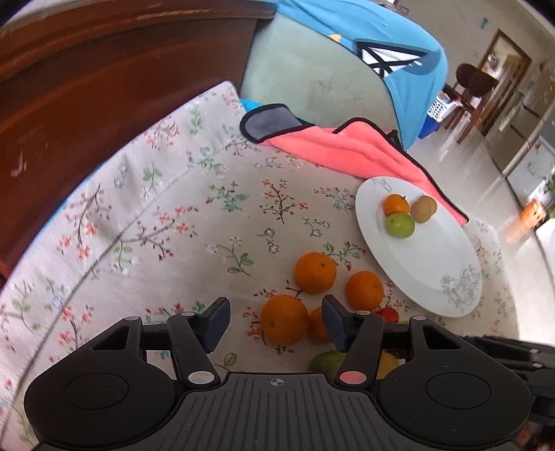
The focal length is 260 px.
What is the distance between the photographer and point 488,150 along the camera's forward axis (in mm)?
2456

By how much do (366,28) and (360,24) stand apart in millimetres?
12

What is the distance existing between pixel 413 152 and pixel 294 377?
1590 millimetres

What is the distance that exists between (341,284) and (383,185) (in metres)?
0.169

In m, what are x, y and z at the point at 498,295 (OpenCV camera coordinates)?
(0.337, 0.084, 0.283)

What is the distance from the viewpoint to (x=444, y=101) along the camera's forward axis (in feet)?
4.036

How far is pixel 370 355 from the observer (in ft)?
0.231

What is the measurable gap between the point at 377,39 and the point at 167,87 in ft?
0.988

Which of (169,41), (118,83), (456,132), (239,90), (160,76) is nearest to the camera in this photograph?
(118,83)

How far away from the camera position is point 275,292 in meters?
0.195

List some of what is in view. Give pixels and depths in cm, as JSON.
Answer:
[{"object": "white plate", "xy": [434, 264], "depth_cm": 26.4}, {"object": "green fruit", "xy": [400, 224], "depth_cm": 25.4}, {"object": "floral tablecloth", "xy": [208, 215], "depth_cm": 22.1}, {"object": "big orange", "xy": [283, 320], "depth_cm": 15.9}]

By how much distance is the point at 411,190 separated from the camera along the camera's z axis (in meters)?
0.329

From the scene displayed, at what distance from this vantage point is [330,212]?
0.270 metres

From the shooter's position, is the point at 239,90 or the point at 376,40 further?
the point at 239,90

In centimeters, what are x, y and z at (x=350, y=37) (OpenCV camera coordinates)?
(10.8, -30.3, 28.7)

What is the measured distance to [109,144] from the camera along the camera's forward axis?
18.7cm

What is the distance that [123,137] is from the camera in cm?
20.1

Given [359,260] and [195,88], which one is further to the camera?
[195,88]
